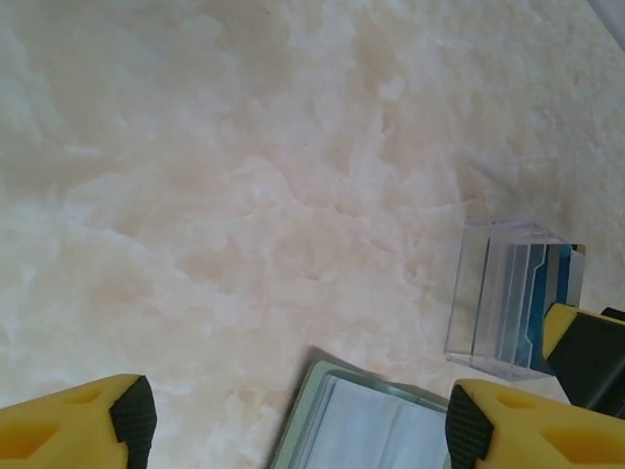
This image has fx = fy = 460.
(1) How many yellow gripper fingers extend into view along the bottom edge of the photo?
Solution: There are two yellow gripper fingers along the bottom edge.
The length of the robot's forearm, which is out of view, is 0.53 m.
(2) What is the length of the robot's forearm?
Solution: The length of the robot's forearm is 0.53 m.
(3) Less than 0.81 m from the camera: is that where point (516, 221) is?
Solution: Yes
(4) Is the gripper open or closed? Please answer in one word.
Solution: Open
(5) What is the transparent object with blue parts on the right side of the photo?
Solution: It is a clear plastic container.
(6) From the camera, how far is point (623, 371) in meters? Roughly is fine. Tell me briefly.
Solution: About 0.25 m.
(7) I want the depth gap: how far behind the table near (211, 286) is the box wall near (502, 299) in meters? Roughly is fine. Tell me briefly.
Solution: Looks like 0.16 m.
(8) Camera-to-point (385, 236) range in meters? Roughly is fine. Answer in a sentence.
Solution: Point (385, 236) sits about 0.30 m away.
